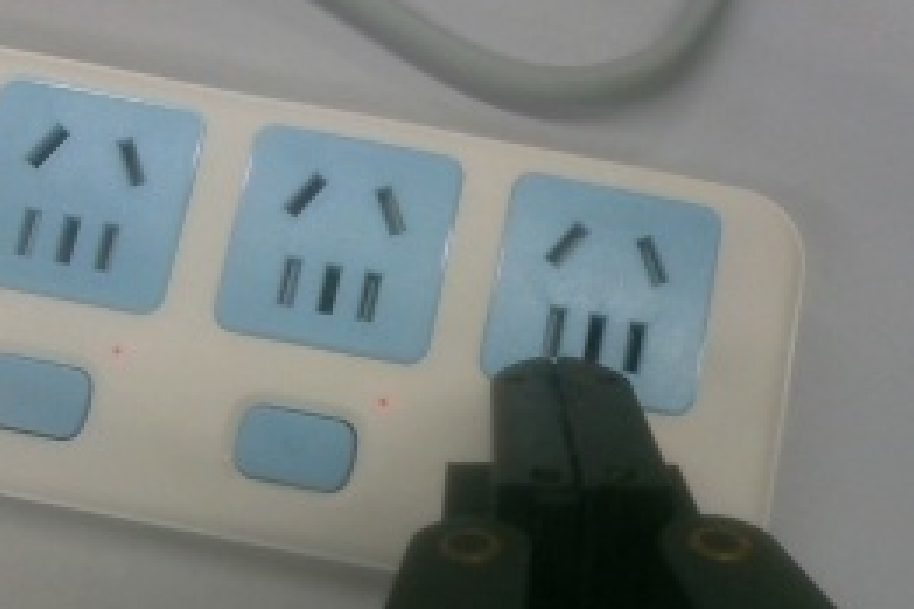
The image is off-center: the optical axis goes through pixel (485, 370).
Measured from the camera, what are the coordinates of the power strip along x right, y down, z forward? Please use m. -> [-0.052, -0.011, 0.117]
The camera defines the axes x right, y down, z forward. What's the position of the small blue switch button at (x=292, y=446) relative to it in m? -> [-0.029, 0.011, 0.115]
